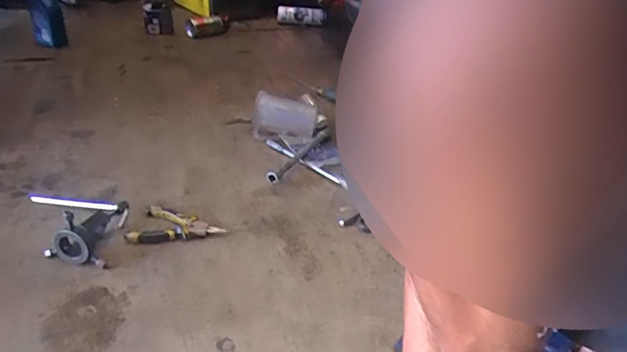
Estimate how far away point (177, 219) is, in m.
0.742
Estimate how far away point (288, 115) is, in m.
1.022
